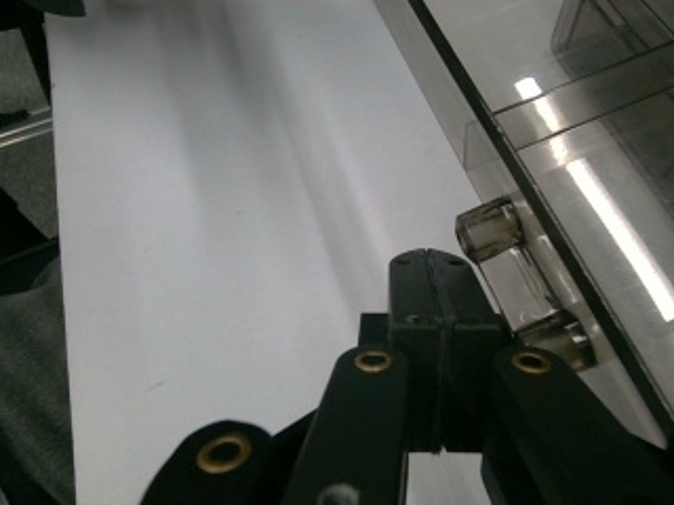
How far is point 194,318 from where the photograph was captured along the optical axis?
181mm

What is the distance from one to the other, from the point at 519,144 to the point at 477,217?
12.0cm

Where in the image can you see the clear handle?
(510,276)

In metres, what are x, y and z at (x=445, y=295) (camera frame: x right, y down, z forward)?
(0.020, 0.008, 0.082)

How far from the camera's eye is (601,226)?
16.7cm

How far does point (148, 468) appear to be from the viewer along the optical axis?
0.16 metres

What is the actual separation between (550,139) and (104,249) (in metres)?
0.19

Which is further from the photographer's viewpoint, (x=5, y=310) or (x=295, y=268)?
(x=5, y=310)

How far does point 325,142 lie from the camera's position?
0.21 m

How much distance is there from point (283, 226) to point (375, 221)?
0.126ft

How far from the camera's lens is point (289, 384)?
16.4 centimetres

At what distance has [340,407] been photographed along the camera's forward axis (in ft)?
0.19

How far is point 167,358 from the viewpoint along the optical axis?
176mm

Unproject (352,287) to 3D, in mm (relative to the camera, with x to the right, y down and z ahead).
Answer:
(6, 13, 175)

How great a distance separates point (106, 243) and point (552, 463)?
7.78 inches

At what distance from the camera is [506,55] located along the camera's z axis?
21.0cm

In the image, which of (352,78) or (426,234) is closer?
(426,234)

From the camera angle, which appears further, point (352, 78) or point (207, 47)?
point (207, 47)
